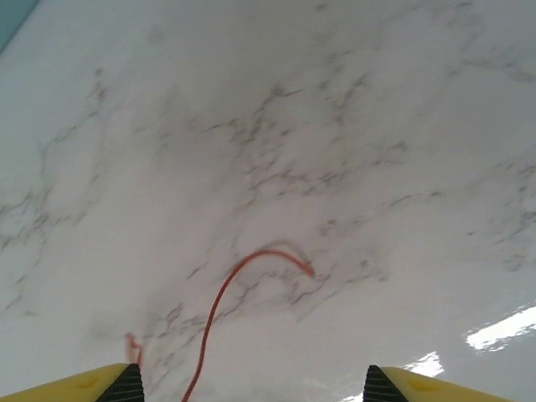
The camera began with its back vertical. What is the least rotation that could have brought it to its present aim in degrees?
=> 74
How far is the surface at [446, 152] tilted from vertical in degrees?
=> 90
